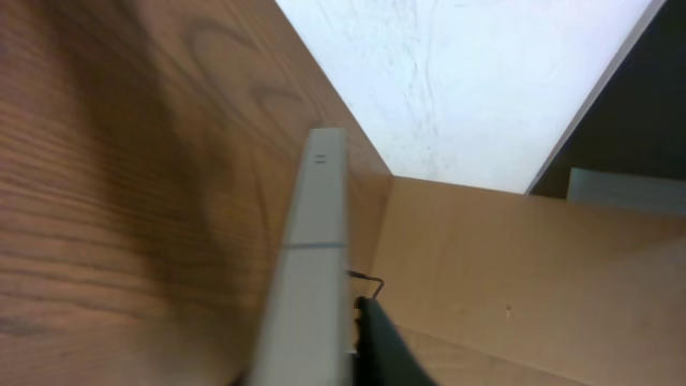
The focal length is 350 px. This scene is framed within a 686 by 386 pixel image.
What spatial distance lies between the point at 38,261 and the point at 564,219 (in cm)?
97.4

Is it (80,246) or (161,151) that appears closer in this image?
(80,246)

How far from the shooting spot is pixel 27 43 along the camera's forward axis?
0.20 m

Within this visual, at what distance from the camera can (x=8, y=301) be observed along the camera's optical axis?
0.678ft

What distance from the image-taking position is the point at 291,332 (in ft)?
0.23

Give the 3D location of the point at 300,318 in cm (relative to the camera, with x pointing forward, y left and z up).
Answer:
(7.2, 0.9, -2.6)

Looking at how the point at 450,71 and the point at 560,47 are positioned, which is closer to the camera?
the point at 560,47

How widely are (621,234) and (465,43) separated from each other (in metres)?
0.70

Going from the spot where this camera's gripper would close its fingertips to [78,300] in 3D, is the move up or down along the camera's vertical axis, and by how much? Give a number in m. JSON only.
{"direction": "down", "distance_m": 0.043}

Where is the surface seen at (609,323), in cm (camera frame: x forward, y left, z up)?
(76.8, -58.7, -28.9)

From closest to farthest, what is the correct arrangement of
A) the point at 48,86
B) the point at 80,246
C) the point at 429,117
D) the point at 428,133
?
the point at 48,86, the point at 80,246, the point at 429,117, the point at 428,133

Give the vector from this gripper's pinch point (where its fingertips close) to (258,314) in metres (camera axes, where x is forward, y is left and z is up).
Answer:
(0.380, 0.118, -0.132)

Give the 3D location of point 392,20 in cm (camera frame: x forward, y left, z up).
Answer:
(38.7, -5.2, 19.3)

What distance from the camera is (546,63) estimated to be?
0.40 metres

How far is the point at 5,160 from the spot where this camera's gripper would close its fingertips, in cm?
22.1

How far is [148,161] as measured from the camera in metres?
0.28

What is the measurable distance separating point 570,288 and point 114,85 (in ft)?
3.10

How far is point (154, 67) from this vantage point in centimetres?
26.9

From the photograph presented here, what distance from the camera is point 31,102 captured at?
20.1cm

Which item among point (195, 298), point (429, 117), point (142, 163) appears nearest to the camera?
point (142, 163)

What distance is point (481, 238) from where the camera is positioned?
915 millimetres

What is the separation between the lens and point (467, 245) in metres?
0.92

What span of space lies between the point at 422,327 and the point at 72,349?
0.81 m

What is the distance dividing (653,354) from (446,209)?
0.53m

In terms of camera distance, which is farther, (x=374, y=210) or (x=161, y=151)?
(x=374, y=210)

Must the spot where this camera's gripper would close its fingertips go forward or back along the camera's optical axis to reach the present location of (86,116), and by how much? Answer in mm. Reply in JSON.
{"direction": "forward", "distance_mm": 134}

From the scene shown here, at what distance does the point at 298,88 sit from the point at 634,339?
870 millimetres
